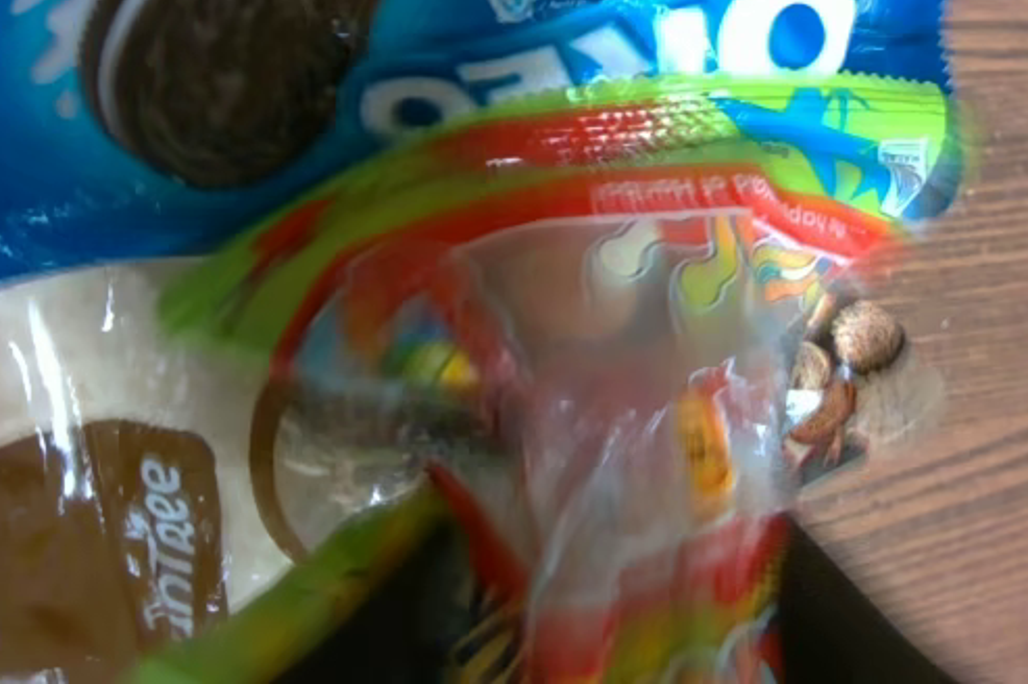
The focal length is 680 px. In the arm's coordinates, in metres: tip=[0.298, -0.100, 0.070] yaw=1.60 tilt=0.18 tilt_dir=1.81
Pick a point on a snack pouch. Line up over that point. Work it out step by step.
Snack pouch: pixel (169, 86)
Where the gripper would land: (545, 315)
Gap right in the image ≈ -0.059 m
Gap up in the image ≈ 0.059 m
Image right, in the arm's axes = (cos(yaw), sin(yaw)) = (cos(1.60), sin(1.60)) = (-0.029, 1.000)
Image up, in the arm's axes = (-sin(yaw), cos(yaw)) = (-1.000, -0.029)
Move = gap right × image right + gap up × image up = -0.059 × (-0.029, 1.000) + 0.059 × (-1.000, -0.029) = (-0.057, -0.061) m
New position = tip + move = (0.298, -0.100) + (-0.057, -0.061) = (0.241, -0.161) m
Length of the move = √((-0.057)² + (-0.061)²) = 0.083 m
Lined up before the move (within 0.02 m)? 0.083 ≥ 0.02, so no
